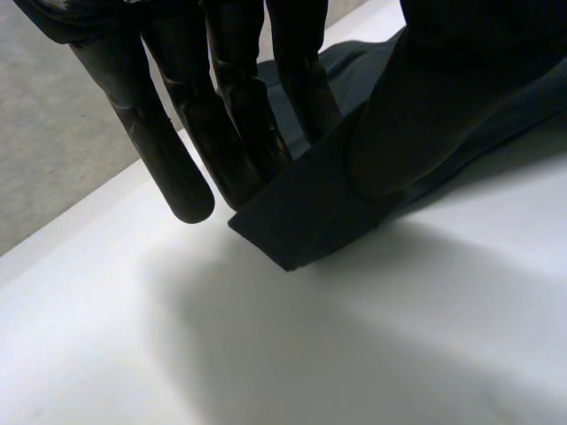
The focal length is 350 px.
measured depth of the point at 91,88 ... 46.8 cm
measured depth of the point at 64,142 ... 45.6 cm
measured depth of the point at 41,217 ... 45.1 cm
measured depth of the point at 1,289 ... 33.4 cm
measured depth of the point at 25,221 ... 44.1 cm
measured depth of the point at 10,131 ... 42.0 cm
